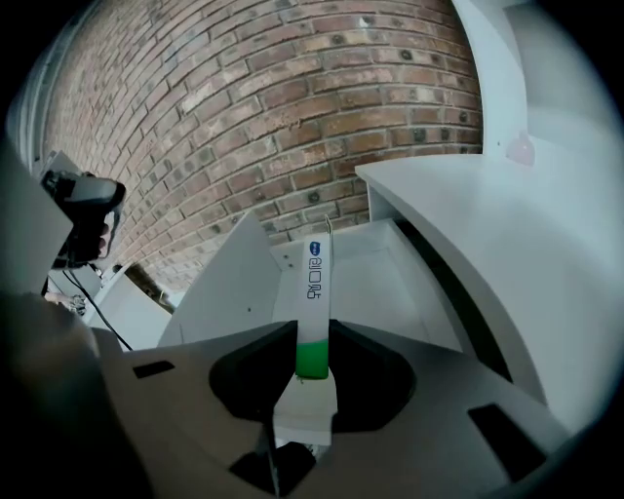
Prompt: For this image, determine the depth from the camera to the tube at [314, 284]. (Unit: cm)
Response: Its depth is about 11.2 centimeters.

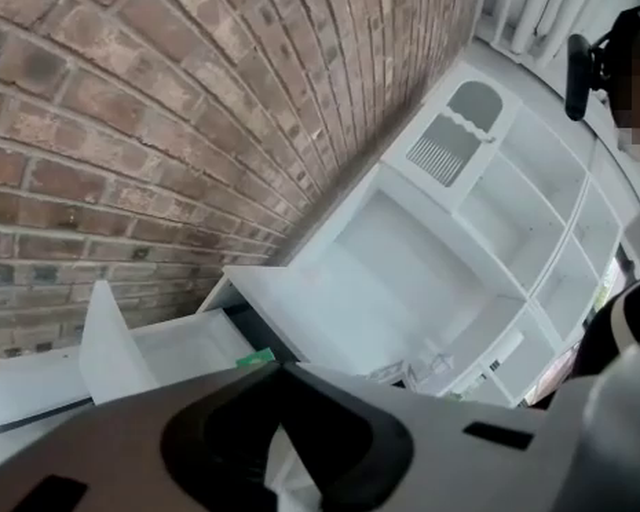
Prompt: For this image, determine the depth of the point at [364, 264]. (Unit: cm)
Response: Its depth is about 96.6 centimeters.

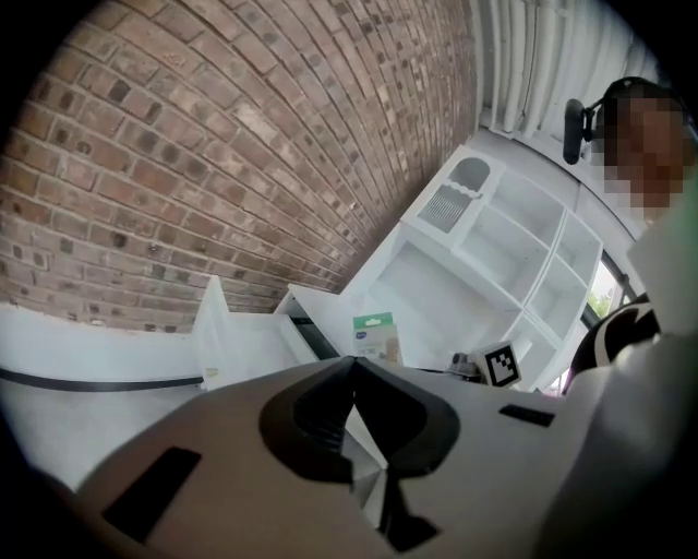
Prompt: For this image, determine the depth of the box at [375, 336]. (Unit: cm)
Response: Its depth is about 24.4 centimeters.

